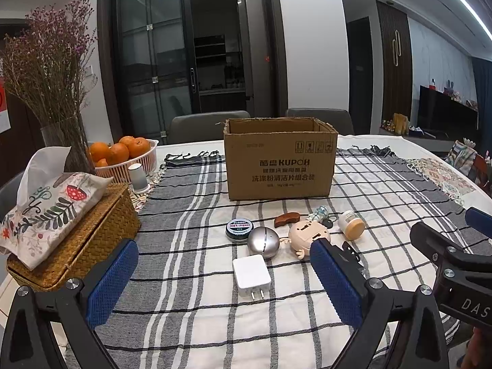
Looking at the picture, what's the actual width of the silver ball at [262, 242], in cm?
It's about 5.0 cm across.
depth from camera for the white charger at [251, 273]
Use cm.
25.9 cm, roughly.
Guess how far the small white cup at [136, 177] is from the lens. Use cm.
It's about 51.0 cm away.
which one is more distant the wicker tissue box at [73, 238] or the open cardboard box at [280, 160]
The farther one is the open cardboard box.
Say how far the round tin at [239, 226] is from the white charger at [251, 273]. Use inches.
approx 4.2 in
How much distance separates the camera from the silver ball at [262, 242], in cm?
30.3 cm from the camera.
